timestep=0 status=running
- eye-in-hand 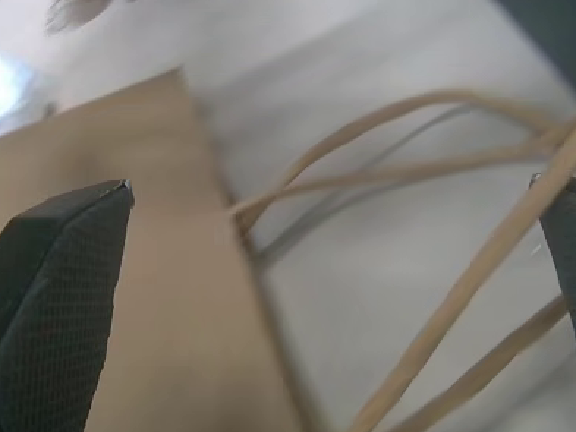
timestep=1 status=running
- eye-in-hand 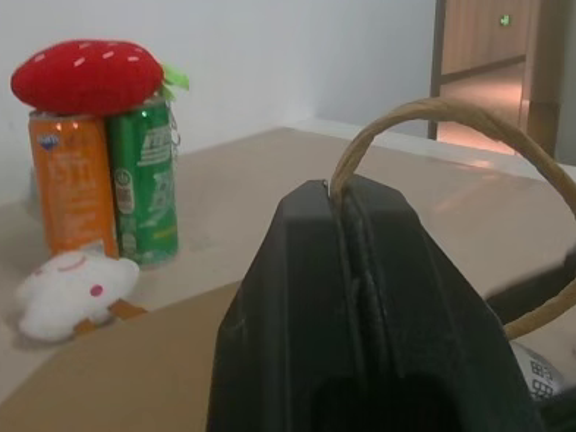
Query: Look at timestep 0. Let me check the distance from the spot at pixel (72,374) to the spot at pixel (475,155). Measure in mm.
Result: roughly 113 mm
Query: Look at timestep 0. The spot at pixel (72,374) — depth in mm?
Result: roughly 75 mm
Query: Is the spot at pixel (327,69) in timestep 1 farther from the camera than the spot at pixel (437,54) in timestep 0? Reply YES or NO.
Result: YES
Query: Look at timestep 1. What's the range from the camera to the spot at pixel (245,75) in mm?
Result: roughly 863 mm
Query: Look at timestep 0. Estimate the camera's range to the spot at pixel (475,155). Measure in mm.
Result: roughly 151 mm
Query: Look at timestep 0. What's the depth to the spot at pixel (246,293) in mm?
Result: roughly 164 mm
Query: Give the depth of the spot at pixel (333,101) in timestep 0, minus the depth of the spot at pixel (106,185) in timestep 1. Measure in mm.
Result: -281 mm
